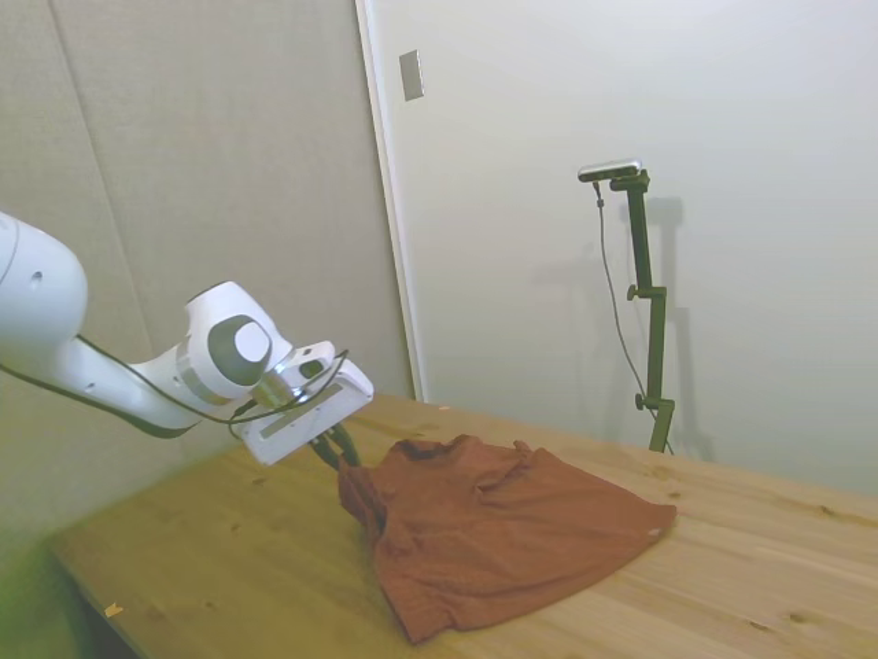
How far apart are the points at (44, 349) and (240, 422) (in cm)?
32.9
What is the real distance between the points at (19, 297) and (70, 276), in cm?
4.5
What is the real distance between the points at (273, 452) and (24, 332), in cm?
39.4
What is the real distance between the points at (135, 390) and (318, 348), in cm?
23.9
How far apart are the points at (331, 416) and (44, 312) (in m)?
0.40
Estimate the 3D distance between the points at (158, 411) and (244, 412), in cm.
15.1
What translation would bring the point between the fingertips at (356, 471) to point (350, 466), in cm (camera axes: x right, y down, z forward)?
-0.6, -1.3, -1.6
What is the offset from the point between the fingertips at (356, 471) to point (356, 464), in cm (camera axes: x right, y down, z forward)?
0.2, -1.5, -1.6
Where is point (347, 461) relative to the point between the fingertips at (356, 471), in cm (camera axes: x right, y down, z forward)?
-1.0, -1.9, -1.9
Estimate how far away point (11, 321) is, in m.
0.46
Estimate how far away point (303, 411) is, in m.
0.79
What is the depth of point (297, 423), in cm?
79.3
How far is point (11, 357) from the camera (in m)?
0.50
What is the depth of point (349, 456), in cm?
82.4
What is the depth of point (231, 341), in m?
0.65
